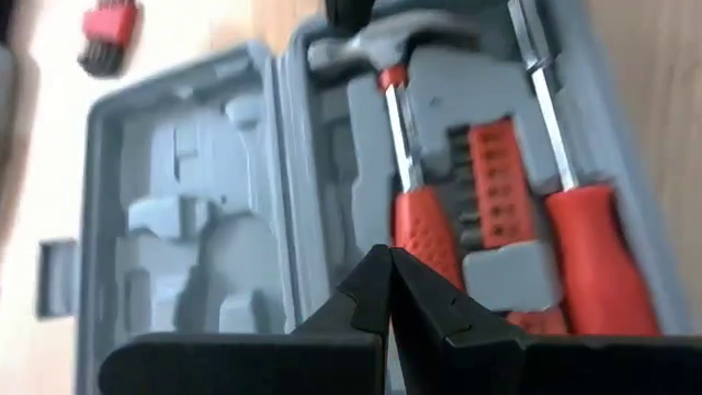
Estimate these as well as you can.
ok so the hammer at (373, 49) and the case at (197, 219), which one is further away from the camera in this shot
Tell me briefly. Answer: The case, by depth.
Now determine: the point at (66, 166) or the red bit strip at (499, 180), which is farther from the camera? Tell me briefly. Answer: It would be the point at (66, 166).
what is distance of the point at (684, 180) to the camera
Tell me briefly. Answer: Close to 133 mm.
What is the depth value of the point at (274, 123)? Tell me briefly. Answer: Maybe 164 mm.
Is the point at (520, 216) in front of the point at (145, 35), as seen from the camera? (Y/N) Answer: Y
Next, the distance between the red bit strip at (499, 180) and the hammer at (373, 49). Tell me briefly. Answer: About 78 mm.
